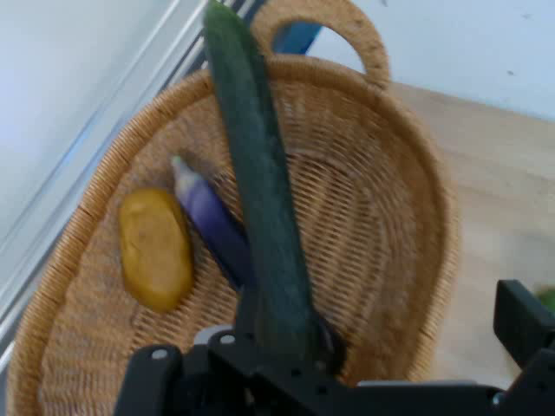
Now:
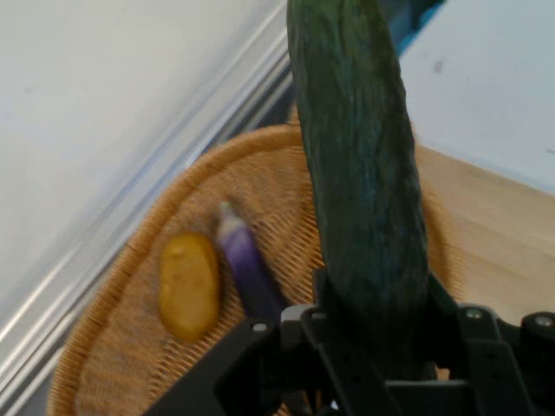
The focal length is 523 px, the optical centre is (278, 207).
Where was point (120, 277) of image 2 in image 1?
[75, 245]
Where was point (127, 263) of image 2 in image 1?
[81, 229]
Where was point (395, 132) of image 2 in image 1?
moved
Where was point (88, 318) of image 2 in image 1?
[43, 294]
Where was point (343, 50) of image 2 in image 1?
moved
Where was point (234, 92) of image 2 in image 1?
[172, 48]
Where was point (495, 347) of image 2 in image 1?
on the gripper
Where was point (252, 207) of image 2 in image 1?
[213, 158]
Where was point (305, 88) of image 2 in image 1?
moved
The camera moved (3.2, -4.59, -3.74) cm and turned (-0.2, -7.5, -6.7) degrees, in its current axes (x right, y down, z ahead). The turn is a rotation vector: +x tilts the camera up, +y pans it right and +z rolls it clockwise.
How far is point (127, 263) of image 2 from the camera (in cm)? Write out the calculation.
Match in image 1: (81, 229)
Lens distortion: small
Corrected for the turn = (81, 229) rotated by (0.2, 7.5, 6.7) degrees = (155, 208)
Disparity in y = 208 - 263 = -55 px
Pixels from centre = 208 - 207 = 1 px
Depth = (focal length * move down - pixels from centre * move ahead) / disparity = (523 * (-4.59) - 1 * (-3.74)) / (-55) = (-2400.57 - (-3.74)) / (-55) = -2396.83 / (-55) = 43.6 cm
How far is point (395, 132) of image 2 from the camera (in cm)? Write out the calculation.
Match in image 1: it moved, so can't triangulate
Depth: about 13.8 cm
